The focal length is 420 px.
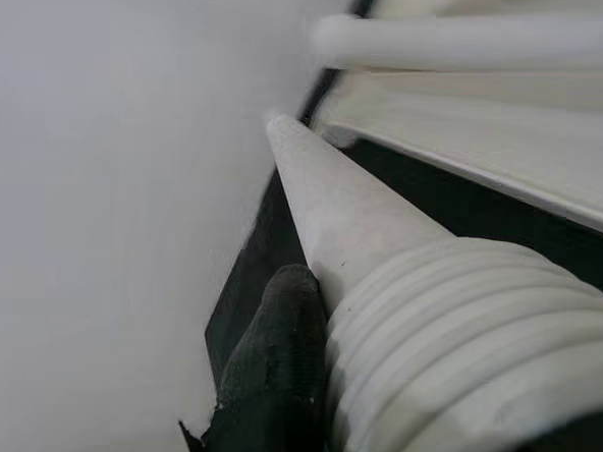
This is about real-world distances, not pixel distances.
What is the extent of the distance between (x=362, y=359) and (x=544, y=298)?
1.26 inches

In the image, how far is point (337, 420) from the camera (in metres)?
0.067

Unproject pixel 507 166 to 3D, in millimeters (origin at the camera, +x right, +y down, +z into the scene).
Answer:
(97, -28, 193)

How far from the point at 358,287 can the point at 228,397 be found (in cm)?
2.9

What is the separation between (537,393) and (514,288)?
0.019 metres

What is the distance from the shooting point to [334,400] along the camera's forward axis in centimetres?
6.7

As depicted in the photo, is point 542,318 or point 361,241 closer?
point 542,318

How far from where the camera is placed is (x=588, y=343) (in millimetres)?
60

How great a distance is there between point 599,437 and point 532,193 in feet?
0.481

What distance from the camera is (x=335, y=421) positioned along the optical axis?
0.067 meters

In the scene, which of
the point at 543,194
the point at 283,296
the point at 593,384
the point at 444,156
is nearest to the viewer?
the point at 593,384

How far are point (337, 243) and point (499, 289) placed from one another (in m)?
0.037

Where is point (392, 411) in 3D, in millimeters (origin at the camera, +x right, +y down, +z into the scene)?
(14, 29, 64)

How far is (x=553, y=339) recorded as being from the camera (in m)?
0.062

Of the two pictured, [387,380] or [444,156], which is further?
[444,156]

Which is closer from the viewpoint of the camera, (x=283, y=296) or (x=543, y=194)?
(x=283, y=296)

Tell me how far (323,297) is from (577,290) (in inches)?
1.80

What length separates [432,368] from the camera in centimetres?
6.5

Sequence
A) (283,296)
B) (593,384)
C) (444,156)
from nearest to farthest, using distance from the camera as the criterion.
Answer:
(593,384)
(283,296)
(444,156)

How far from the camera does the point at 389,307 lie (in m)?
0.069

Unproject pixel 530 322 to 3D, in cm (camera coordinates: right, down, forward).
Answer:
(3.6, 1.5, 6.5)

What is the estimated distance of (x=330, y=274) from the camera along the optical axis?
0.090 meters

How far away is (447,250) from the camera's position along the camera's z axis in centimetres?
7.3
